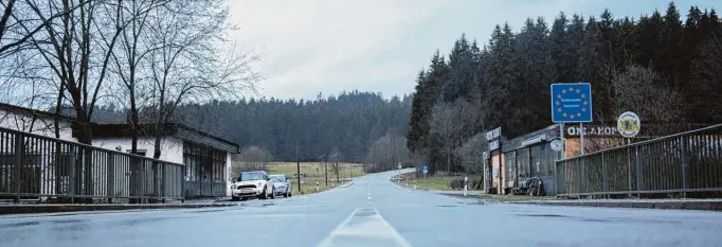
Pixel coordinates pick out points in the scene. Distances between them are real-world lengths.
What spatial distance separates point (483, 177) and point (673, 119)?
27011 mm

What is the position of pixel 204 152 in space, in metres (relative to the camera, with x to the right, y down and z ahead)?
(-9.27, 1.70, 40.36)

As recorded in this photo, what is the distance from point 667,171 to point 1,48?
14.1 meters

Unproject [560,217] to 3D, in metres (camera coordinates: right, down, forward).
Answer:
(2.62, 1.24, 8.93)

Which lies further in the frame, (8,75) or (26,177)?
(8,75)

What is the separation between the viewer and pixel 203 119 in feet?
84.5

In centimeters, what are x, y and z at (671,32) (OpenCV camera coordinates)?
(2951, -865, 6452)

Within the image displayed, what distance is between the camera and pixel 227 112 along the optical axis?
2627cm

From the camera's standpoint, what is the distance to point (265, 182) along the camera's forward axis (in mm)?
38040

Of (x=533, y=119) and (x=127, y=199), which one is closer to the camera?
(x=127, y=199)

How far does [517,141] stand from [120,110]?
1031 inches

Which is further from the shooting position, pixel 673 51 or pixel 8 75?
pixel 673 51

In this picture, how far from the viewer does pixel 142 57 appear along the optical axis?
22.9 metres

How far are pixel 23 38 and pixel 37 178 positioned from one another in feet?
11.0

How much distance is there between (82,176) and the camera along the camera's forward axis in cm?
1447

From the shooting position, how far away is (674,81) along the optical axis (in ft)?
180

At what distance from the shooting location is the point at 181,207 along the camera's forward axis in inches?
819

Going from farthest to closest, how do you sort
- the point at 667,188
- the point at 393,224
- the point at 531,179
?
the point at 531,179
the point at 667,188
the point at 393,224

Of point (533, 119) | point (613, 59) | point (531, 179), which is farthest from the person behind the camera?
point (533, 119)

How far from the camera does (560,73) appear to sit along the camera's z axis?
76.5 metres

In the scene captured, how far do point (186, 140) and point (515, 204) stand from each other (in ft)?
64.8

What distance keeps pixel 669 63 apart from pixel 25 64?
5712cm

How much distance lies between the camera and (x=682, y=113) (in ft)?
110
